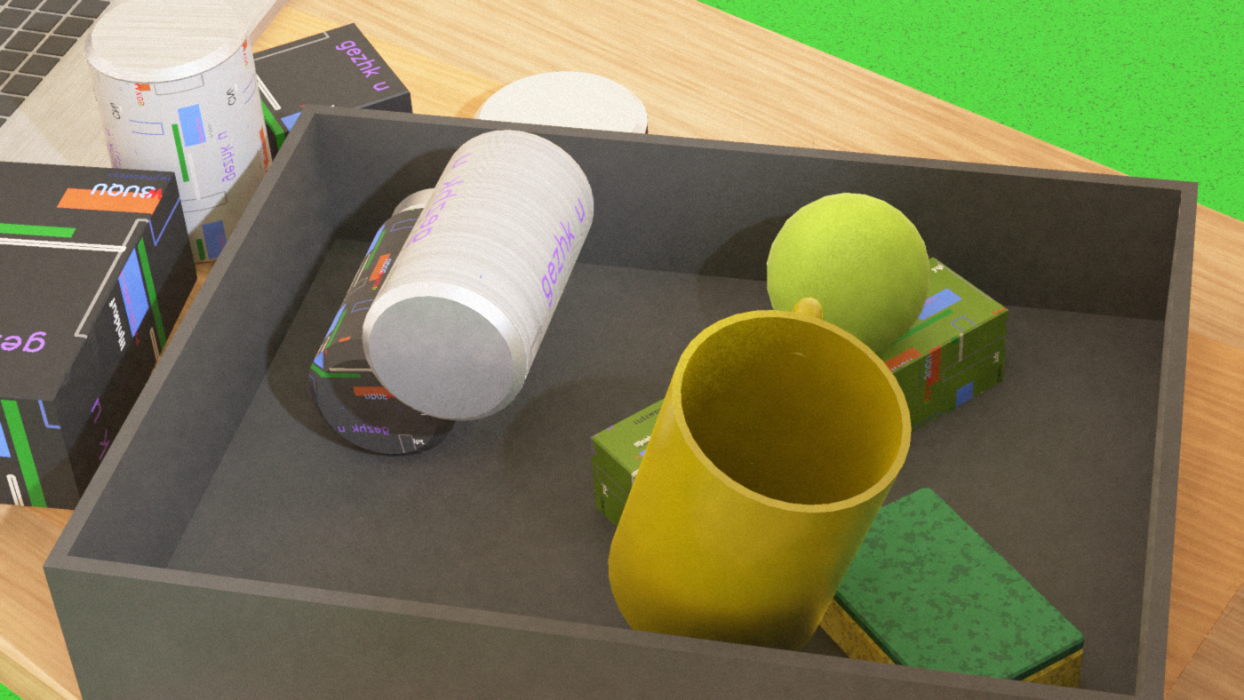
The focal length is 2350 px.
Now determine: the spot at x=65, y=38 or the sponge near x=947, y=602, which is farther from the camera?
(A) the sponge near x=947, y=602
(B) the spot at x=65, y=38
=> (B)
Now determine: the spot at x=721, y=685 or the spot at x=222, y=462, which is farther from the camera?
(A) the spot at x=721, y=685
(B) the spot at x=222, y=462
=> (B)
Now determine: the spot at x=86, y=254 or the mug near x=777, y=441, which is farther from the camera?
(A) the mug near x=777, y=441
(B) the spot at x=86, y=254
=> (B)
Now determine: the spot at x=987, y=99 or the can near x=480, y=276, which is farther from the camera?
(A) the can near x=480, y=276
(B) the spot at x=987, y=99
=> (B)
